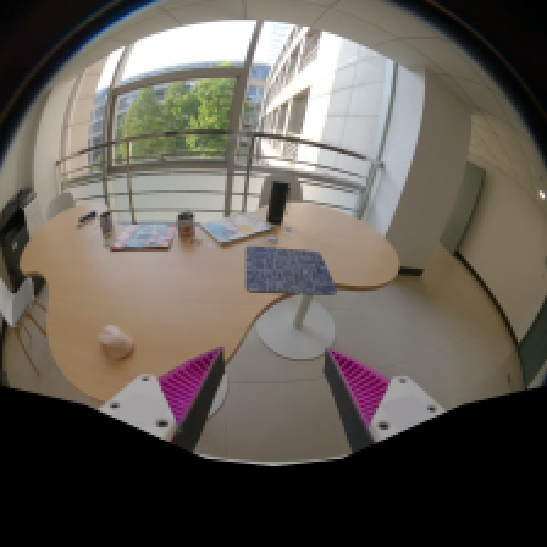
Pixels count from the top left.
<question>Give the depth of point <391, 169> relative to the camera. Use feet. Number only.</question>
<answer>5.8</answer>
<question>Estimate the camera's range to point <411, 147>. Use feet. Number only.</question>
<answer>4.6</answer>
<question>Could you check if point <257, 167> is closer to the camera than 10ft? Reply YES or NO.</question>
<answer>YES</answer>
<question>How far does point <257, 167> sit from point <362, 301>? Use feet. Number only.</question>
<answer>5.4</answer>
